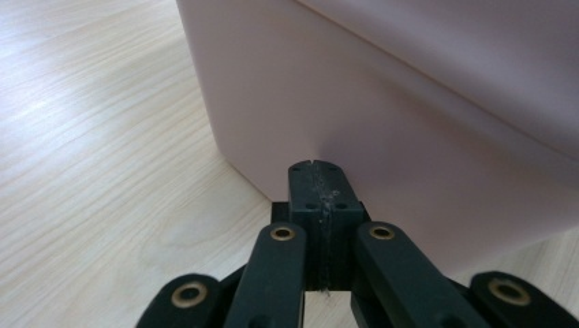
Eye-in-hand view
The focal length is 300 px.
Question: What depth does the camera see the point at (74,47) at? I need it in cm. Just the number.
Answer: 25.1

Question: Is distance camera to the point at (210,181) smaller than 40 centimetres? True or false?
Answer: true

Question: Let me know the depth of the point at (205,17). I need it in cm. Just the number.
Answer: 9.7

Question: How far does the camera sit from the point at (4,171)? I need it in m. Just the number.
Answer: 0.183

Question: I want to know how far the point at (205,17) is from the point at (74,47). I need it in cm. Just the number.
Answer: 22.6

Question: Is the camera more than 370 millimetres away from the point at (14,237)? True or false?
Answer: false

